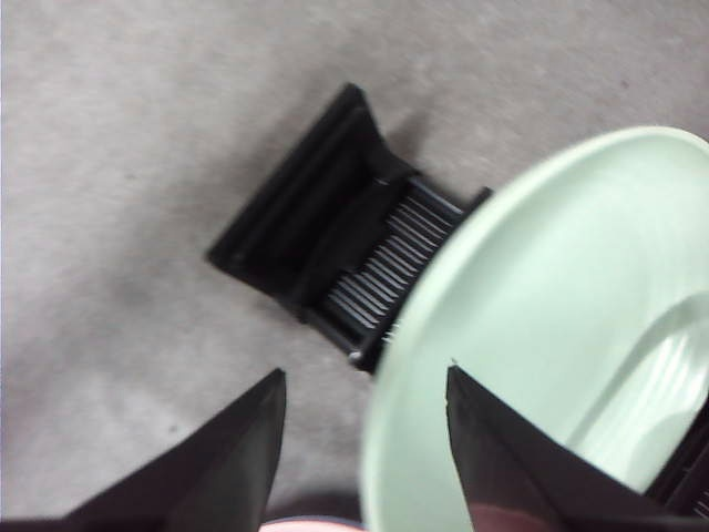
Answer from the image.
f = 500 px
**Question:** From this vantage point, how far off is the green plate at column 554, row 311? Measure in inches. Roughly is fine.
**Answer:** 8

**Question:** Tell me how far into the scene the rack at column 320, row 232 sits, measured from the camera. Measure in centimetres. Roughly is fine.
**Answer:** 28

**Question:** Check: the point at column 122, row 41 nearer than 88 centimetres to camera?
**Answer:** Yep

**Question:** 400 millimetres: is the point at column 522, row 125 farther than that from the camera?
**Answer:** Nope

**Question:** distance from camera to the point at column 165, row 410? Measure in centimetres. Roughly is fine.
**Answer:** 31

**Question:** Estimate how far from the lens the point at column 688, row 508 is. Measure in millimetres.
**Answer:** 228

